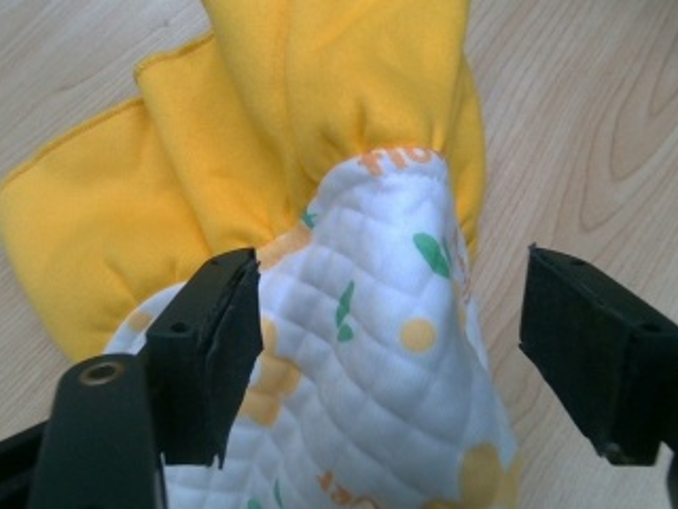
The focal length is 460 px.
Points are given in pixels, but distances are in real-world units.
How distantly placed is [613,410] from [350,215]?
0.07m

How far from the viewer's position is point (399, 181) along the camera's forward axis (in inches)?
4.12

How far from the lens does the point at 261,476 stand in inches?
5.11

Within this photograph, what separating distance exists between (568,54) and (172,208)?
0.19 m

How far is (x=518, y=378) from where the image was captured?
0.16 m

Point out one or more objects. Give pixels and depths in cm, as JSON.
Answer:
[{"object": "yellow-and-white cloth", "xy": [361, 213], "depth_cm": 10.8}]

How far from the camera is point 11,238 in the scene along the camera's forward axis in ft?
0.51

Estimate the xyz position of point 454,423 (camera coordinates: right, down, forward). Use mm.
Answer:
(23, 34, 92)

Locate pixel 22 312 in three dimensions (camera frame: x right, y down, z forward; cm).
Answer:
(-12.0, 2.2, 17.5)

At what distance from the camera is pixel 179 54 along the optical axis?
0.16m

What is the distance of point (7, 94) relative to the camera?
20.9 centimetres

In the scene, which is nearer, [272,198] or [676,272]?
[272,198]

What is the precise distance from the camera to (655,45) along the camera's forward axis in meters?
0.21

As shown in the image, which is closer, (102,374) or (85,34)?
(102,374)

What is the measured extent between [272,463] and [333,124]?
0.09m

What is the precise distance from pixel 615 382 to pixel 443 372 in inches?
1.23

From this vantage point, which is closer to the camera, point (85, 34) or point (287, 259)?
point (287, 259)

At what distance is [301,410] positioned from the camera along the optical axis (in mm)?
118
